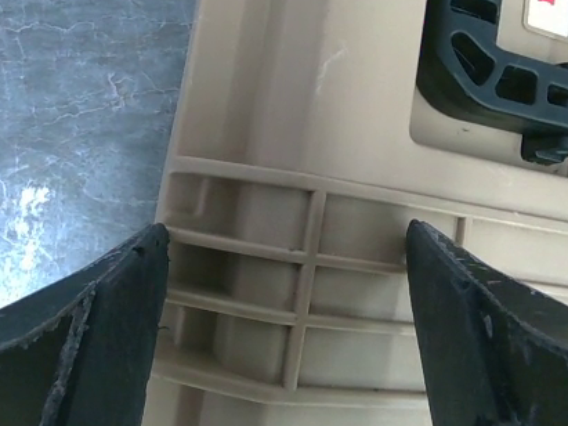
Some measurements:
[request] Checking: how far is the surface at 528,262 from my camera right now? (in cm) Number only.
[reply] 16.7
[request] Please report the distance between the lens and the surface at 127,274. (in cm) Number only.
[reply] 11.3
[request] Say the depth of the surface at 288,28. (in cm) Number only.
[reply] 14.6
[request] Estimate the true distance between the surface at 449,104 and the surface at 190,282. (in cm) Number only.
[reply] 9.9
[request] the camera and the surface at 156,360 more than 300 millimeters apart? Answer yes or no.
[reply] No.
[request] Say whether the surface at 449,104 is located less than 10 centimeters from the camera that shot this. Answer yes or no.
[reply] No.
